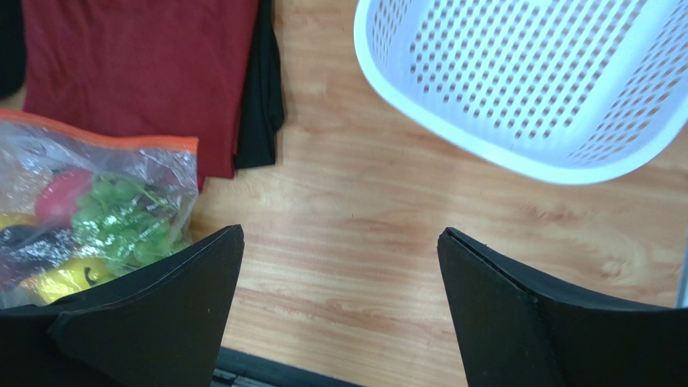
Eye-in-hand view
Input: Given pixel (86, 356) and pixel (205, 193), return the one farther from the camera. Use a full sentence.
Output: Given pixel (86, 356) and pixel (205, 193), the farther one from the lens is pixel (205, 193).
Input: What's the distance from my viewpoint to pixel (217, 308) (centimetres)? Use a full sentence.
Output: The camera sees pixel (217, 308) at a depth of 12.0 cm.
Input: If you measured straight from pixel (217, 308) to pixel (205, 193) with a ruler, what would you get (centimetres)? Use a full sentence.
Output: The vector from pixel (217, 308) to pixel (205, 193) has a length of 29.0 cm.
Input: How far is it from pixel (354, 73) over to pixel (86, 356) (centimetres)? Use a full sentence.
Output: The straight-line distance between pixel (354, 73) and pixel (86, 356) is 33.8 cm.
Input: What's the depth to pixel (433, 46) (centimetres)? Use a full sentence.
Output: In camera coordinates, pixel (433, 46) has a depth of 33.8 cm.
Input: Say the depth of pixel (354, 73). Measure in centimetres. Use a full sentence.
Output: From the lens, pixel (354, 73) is about 35.7 cm away.
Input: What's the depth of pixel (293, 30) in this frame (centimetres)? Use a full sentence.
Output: The estimated depth of pixel (293, 30) from the camera is 37.0 cm.
